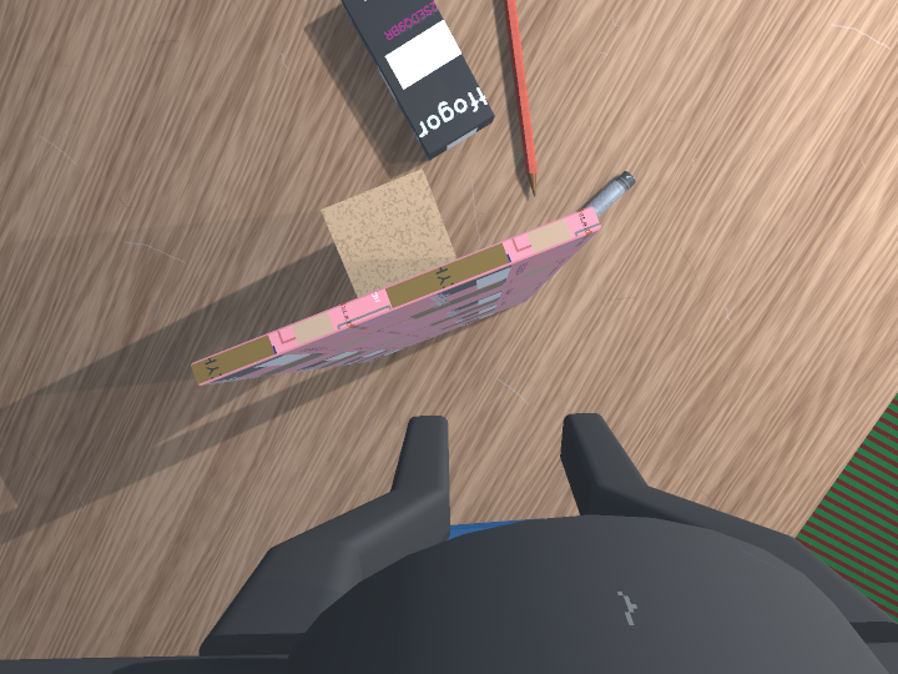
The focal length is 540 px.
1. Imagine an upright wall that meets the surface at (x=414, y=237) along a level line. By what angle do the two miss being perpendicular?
around 0 deg
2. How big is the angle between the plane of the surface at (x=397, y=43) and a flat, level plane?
around 0 deg
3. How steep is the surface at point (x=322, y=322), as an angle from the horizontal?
around 12 deg
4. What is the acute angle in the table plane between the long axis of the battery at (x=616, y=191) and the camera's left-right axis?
around 43 deg
